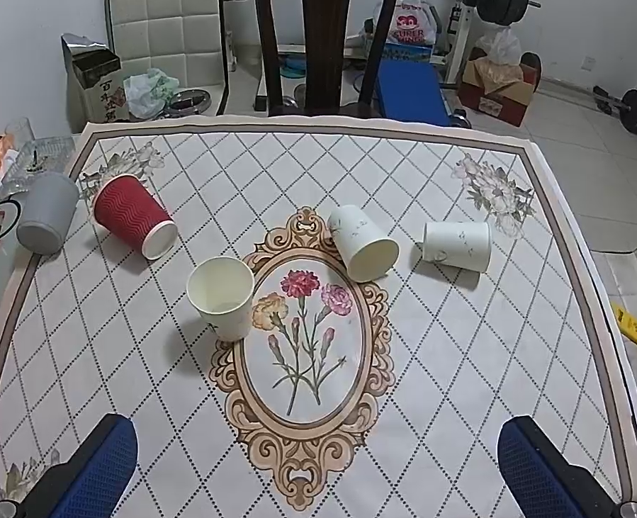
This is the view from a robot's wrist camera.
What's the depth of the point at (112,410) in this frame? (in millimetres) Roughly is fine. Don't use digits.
Four hundred forty-seven millimetres.
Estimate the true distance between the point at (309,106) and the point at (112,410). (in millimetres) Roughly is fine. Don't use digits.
One thousand one hundred seventy-three millimetres.
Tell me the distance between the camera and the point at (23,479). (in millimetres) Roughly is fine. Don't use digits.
Three hundred eighty millimetres.
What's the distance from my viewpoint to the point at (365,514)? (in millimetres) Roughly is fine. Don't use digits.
Three hundred ninety-six millimetres.
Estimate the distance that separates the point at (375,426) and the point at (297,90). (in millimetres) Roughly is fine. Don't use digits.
One thousand seven hundred fifteen millimetres.
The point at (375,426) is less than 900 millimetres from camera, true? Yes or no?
Yes.
